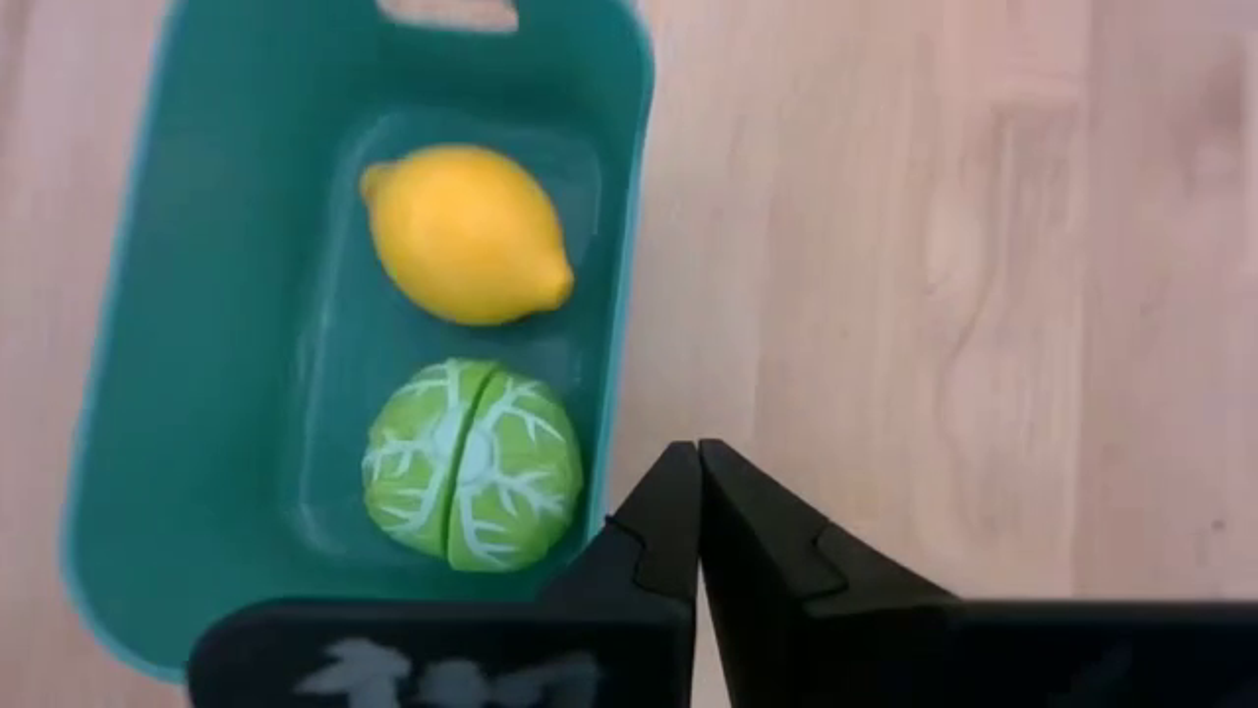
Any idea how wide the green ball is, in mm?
roughly 51 mm

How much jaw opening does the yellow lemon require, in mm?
roughly 44 mm

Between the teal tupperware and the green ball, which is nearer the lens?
the green ball

